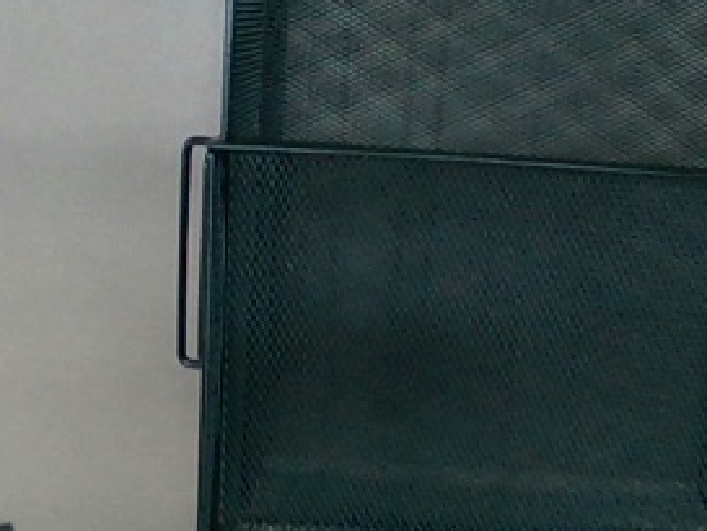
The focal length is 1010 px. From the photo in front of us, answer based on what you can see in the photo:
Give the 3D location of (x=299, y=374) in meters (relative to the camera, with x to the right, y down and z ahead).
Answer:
(-0.028, 0.056, 0.529)

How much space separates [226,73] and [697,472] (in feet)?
1.091

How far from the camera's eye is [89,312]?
53.3 cm

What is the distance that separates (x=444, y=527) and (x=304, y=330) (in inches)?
4.74

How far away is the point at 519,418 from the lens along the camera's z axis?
53.0 cm

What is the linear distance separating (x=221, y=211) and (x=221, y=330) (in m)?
0.047

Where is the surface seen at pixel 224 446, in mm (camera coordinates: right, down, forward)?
(-52, 72, 411)

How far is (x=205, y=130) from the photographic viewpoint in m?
0.507

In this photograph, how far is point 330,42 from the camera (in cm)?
49.0

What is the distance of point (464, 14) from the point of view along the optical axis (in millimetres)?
485

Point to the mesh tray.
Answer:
[524,237]

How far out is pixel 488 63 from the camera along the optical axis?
490mm

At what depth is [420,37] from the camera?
488mm

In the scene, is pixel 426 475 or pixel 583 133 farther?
pixel 426 475

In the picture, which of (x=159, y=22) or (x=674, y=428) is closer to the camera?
(x=159, y=22)

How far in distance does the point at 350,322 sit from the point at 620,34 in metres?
0.198

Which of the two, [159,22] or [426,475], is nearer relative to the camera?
[159,22]

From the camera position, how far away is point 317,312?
0.521 meters
